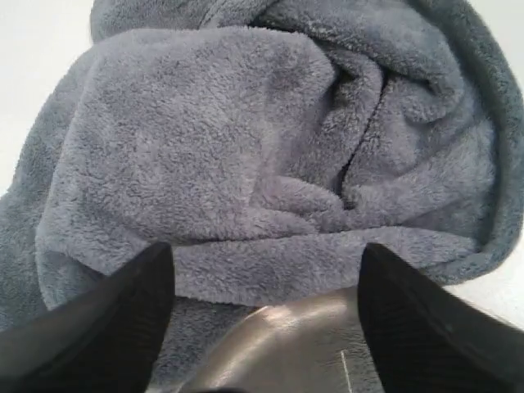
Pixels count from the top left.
The towel at pixel column 245, row 138 within 42 millimetres of the fingers' ends? Write 1 for yes and 0 for no.
Answer:
0
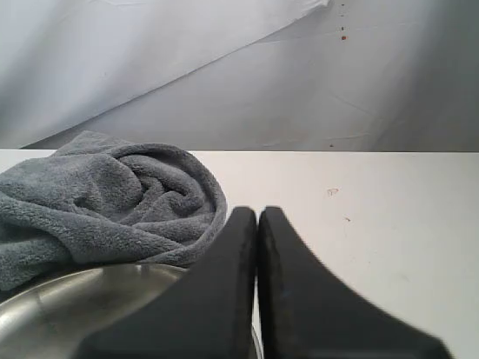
The plate at pixel column 79, row 313 within 700 millimetres of the fingers' ends? Write 1 for yes and 0 for no.
Answer:
1
